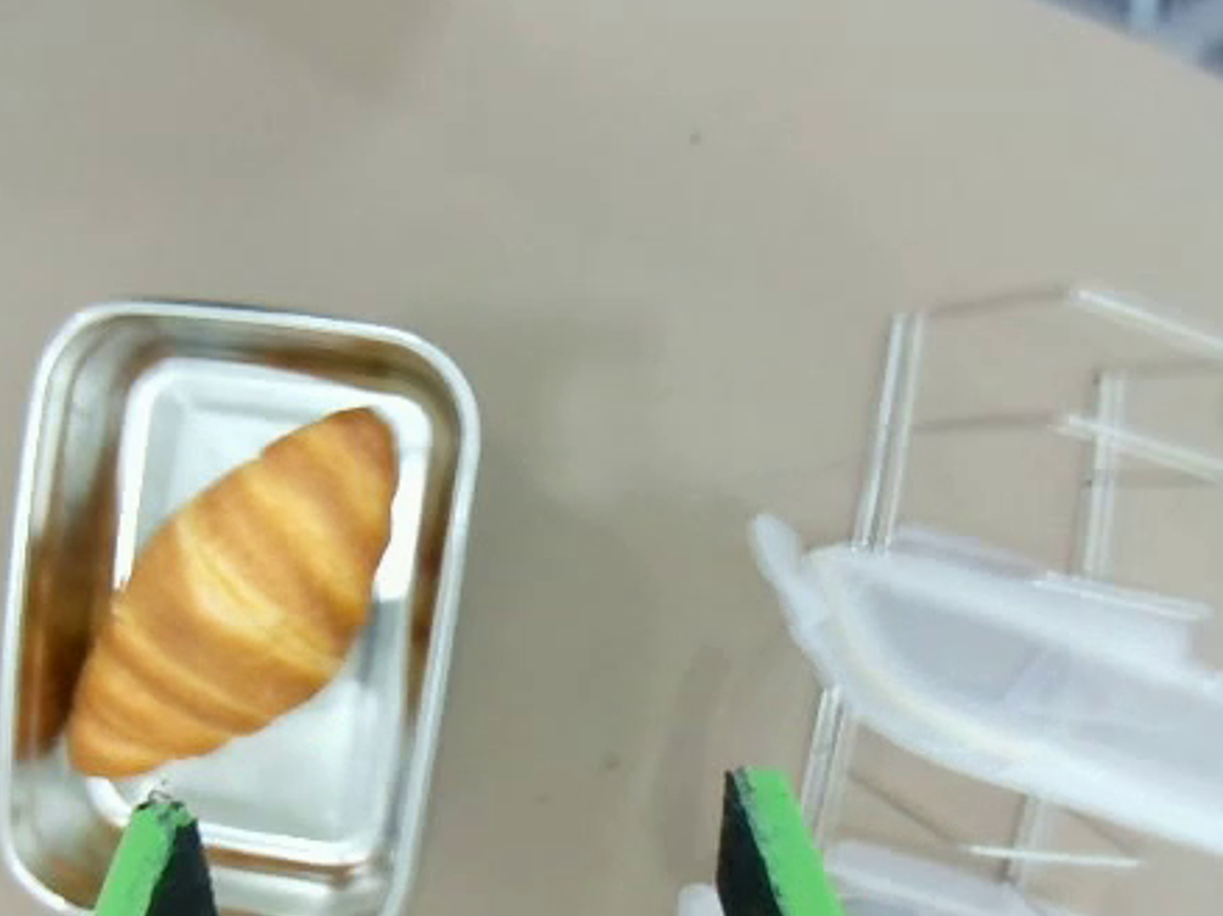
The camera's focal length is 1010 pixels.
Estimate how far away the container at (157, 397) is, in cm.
31.8
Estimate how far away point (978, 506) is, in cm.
33.0
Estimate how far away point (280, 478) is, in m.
0.281
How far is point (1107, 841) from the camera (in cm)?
33.9
